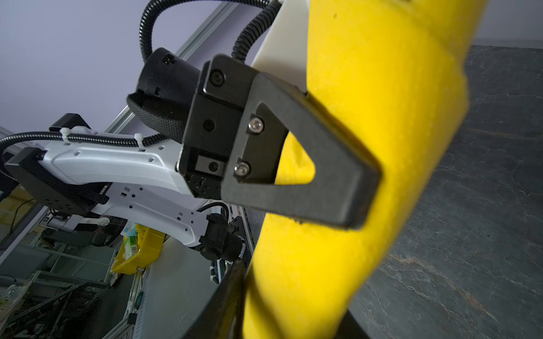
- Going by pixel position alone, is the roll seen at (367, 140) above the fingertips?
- Yes.
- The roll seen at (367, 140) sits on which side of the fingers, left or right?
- The roll seen at (367, 140)? right.
